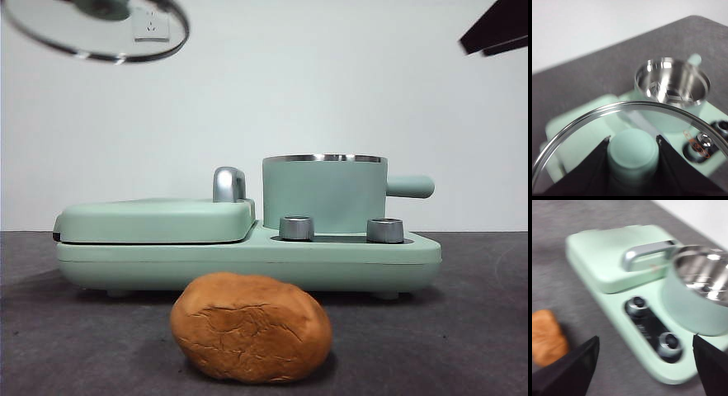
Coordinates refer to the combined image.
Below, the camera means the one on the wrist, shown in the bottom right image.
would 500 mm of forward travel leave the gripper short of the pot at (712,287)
no
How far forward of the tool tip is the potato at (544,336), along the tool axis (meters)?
Roughly 0.130 m ahead of the tips.
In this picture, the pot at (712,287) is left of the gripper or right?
Easy: right.
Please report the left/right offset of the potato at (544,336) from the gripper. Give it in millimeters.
Looks like 150 mm left.
